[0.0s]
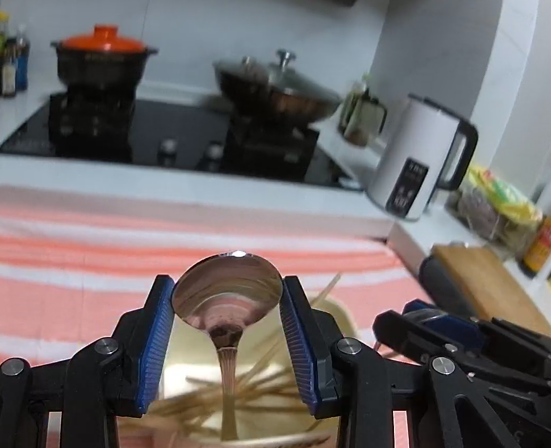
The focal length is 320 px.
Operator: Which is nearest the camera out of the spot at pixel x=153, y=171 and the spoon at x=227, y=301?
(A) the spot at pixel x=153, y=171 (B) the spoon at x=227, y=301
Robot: (B)
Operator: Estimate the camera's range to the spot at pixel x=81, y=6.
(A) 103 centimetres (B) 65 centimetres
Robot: (B)
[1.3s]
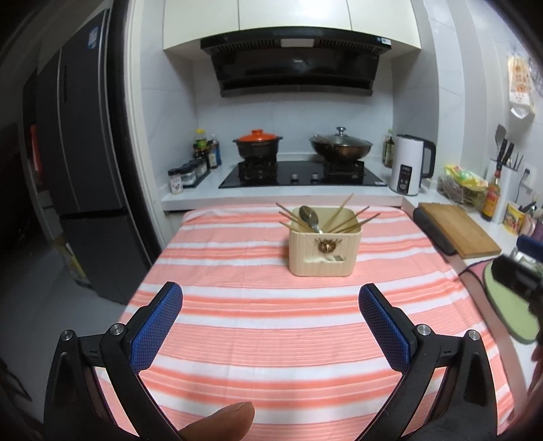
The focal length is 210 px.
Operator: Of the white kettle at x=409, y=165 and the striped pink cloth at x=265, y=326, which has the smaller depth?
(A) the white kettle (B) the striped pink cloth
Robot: (B)
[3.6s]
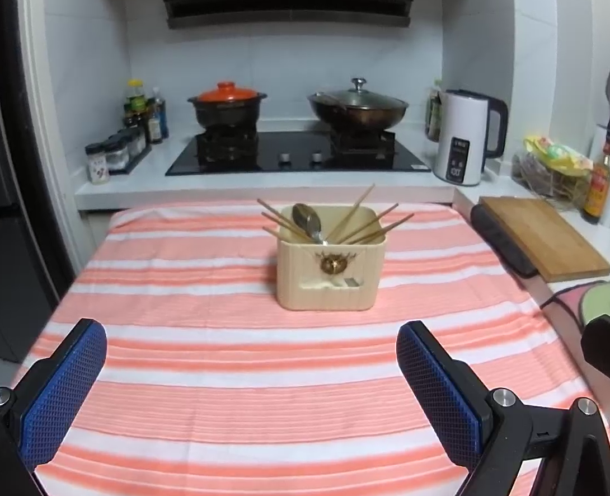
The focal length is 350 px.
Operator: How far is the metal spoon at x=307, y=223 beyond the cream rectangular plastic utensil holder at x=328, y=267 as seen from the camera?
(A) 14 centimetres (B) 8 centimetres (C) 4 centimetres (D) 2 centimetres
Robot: (B)
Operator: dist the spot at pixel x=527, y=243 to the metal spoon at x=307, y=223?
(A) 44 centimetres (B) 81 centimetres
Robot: (A)
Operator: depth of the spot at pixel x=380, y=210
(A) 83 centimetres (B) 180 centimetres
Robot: (A)
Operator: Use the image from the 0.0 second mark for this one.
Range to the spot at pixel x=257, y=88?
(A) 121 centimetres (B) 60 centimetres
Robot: (B)
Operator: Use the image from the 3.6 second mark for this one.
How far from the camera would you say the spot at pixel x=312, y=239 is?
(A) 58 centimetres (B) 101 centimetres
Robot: (A)
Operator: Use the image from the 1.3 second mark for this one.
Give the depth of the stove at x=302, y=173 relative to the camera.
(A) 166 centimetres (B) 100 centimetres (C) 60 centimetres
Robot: (B)
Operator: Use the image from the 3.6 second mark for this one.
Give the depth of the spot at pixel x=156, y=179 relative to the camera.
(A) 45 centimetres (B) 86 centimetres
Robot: (B)
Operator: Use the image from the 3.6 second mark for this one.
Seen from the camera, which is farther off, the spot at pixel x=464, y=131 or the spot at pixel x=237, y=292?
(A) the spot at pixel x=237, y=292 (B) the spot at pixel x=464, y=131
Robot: (B)
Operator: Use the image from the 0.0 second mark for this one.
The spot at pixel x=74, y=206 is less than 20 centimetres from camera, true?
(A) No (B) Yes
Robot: (A)
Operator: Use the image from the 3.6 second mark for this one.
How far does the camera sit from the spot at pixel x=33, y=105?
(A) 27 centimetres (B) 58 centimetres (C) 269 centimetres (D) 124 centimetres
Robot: (B)
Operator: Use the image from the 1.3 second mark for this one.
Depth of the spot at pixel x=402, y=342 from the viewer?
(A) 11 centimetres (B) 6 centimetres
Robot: (B)
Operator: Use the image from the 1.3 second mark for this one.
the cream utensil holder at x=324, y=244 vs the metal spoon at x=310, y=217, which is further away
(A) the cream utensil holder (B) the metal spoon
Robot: (B)
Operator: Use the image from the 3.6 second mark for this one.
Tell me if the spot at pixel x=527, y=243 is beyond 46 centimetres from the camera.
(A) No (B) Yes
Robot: (B)
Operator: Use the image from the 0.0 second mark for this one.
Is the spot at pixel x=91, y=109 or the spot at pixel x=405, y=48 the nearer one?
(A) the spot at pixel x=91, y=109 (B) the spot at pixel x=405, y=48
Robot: (A)
